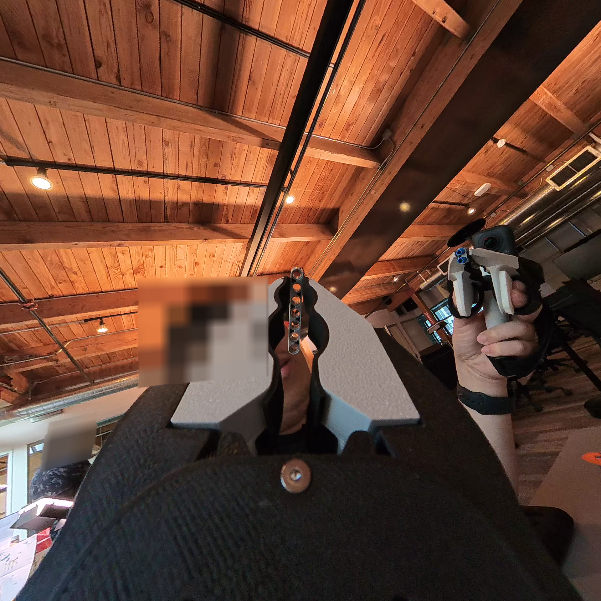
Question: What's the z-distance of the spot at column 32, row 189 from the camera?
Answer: The camera sees the spot at column 32, row 189 at a depth of 2.12 meters.

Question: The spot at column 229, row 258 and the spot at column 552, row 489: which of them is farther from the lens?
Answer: From the camera's viewpoint, the farther of the spot at column 229, row 258 and the spot at column 552, row 489 is the spot at column 229, row 258.

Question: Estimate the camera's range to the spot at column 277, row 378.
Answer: The distance from the camera to the spot at column 277, row 378 is 0.08 meters.

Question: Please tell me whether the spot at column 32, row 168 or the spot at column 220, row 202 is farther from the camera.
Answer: In terms of distance to the camera, between the spot at column 32, row 168 and the spot at column 220, row 202 the larger belongs to the spot at column 220, row 202.

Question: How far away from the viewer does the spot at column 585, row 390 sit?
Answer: The distance between the lens and the spot at column 585, row 390 is 2.61 meters.

